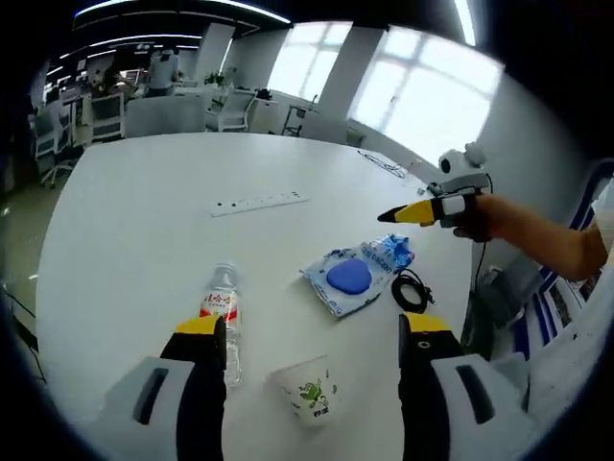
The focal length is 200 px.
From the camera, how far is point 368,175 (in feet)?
3.46

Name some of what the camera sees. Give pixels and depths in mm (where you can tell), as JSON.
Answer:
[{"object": "white table", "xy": [144, 221], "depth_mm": 298}, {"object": "small blue tissue pack", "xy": [393, 254], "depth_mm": 458}, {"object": "white power strip", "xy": [259, 203], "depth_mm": 485}, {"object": "coiled black cable", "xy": [413, 288]}, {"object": "blue-and-white packet", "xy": [329, 297], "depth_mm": 331}, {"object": "white paper cup", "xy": [307, 389], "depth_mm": 160}]

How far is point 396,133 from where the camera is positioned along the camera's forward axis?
224.6cm

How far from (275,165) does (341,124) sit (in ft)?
4.35

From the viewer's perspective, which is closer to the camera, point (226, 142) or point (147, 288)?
point (147, 288)

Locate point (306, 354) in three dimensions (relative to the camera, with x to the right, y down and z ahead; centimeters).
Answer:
(-0.9, 17.7, 24.4)

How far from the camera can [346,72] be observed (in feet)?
7.78

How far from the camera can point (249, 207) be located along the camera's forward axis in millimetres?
455

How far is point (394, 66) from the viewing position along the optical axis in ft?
6.32

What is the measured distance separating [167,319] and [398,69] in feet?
10.30

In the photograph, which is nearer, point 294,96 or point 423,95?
point 423,95

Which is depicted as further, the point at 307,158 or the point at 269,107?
the point at 269,107

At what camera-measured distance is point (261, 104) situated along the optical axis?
275.9 centimetres

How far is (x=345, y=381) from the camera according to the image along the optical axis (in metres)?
0.22

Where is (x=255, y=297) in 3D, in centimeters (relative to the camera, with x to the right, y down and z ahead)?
(-8.8, 10.5, 29.0)

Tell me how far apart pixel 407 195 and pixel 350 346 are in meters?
0.98

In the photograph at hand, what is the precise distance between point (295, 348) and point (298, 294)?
9.6 cm

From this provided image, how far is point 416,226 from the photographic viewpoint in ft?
2.48
